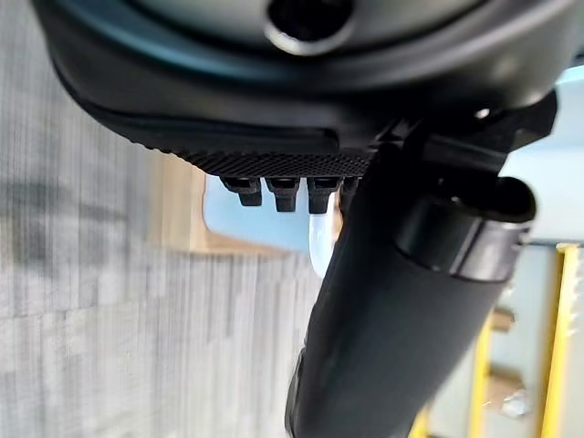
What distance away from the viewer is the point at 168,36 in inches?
1.64

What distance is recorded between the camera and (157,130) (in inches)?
2.28

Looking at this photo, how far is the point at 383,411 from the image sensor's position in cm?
7.0

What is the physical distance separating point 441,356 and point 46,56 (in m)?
0.695

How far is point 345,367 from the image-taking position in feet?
0.216

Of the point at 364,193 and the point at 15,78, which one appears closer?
the point at 364,193

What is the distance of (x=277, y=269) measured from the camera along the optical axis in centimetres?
103.5

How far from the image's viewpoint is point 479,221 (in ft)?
0.156

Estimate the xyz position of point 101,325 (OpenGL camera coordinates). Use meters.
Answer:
(-0.428, -0.199, -0.578)

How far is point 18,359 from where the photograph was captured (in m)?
0.472

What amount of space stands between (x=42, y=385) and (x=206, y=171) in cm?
68.5

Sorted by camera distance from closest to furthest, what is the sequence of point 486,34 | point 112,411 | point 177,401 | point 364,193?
point 486,34 < point 364,193 < point 112,411 < point 177,401

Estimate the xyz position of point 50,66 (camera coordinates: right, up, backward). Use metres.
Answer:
(-0.439, 0.283, -0.465)

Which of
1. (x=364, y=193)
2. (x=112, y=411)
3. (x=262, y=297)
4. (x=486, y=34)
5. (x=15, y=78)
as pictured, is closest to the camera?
(x=486, y=34)

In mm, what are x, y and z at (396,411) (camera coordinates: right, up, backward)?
(23, -45, -69)

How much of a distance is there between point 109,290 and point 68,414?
0.251 meters

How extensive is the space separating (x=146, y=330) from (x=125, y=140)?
0.436 metres

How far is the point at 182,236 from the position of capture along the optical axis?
1.871 ft

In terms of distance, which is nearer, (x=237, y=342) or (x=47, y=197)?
(x=47, y=197)

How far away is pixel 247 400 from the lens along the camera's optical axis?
0.973 meters

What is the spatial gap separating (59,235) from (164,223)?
17.7cm

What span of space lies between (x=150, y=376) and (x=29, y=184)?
49.4cm

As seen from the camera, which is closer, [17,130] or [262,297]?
[17,130]
